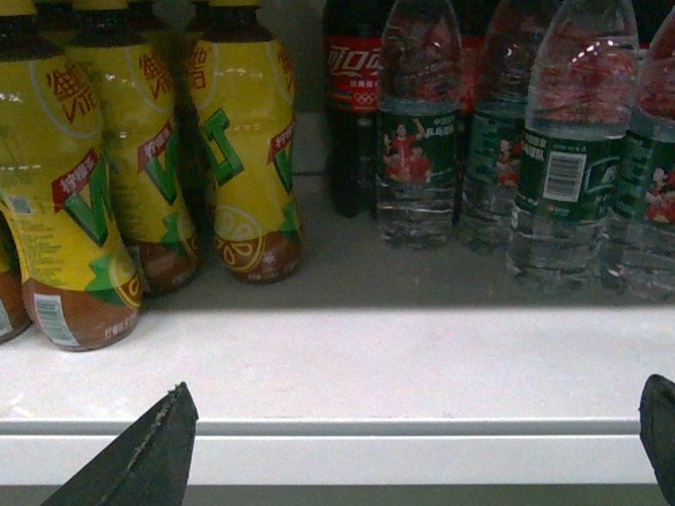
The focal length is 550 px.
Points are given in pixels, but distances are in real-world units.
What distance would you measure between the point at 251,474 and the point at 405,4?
1.070ft

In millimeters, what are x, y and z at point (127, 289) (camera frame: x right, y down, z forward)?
(-130, 23, 342)

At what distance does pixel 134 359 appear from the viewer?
336 millimetres

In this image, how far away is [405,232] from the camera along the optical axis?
45.5 centimetres

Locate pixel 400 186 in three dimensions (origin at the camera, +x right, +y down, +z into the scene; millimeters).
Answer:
(50, -52, 435)

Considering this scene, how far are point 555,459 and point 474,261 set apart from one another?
0.646ft

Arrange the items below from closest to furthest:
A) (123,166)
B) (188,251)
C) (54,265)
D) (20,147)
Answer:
(20,147) → (54,265) → (123,166) → (188,251)

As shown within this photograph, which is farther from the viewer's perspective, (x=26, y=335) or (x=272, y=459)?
(x=26, y=335)

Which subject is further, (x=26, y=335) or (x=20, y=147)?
(x=26, y=335)

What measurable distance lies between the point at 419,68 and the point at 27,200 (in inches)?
10.42

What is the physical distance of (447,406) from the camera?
29.3 cm

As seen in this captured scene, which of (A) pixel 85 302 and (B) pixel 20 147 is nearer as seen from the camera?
(B) pixel 20 147

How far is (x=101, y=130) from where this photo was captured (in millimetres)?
311

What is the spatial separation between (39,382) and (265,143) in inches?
7.82

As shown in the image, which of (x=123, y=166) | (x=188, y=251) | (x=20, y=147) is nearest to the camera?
(x=20, y=147)

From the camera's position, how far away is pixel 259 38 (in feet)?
1.13

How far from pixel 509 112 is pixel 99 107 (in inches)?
10.66

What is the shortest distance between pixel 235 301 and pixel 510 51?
0.865ft

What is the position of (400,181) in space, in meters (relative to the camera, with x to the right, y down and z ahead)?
(0.050, -0.056, 0.432)

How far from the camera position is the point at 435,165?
0.42m

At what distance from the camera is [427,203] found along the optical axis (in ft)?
1.44

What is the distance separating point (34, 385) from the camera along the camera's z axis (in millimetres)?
317

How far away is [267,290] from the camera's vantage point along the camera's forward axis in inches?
16.02
